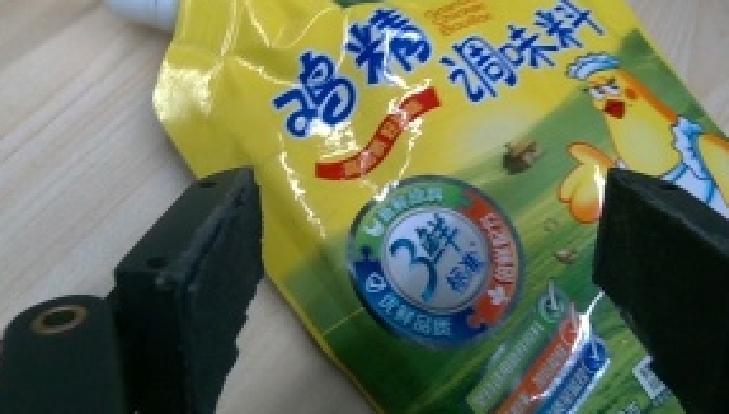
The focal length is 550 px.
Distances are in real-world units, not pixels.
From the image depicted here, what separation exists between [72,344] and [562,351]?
100 mm

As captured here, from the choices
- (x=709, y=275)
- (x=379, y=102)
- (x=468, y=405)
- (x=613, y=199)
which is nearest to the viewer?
(x=709, y=275)

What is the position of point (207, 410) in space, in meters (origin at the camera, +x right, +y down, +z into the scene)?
(-0.021, 0.027, 0.075)

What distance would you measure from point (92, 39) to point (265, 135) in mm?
66

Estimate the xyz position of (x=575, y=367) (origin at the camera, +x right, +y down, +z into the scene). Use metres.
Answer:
(0.047, 0.035, 0.124)

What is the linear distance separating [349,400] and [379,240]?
3.9cm

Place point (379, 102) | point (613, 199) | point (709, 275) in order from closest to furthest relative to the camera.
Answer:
point (709, 275)
point (613, 199)
point (379, 102)

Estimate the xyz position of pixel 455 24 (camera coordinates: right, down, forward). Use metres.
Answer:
(0.027, -0.054, 0.158)

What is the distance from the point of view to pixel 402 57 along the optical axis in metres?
0.15

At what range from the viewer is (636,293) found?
0.09 m

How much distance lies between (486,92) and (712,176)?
2.65 inches

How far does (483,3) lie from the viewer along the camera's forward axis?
0.17 metres

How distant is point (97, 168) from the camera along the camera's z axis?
5.81 inches

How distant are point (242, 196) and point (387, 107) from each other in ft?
0.22

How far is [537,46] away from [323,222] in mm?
84

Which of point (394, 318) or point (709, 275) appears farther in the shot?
point (394, 318)

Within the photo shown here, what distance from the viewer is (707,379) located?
0.07 metres

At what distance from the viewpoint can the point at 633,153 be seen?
146mm

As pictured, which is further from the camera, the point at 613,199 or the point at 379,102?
the point at 379,102

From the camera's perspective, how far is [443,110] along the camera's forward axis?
0.478 ft

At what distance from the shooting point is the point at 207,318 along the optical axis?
0.07 metres

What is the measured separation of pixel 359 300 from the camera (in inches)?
5.11
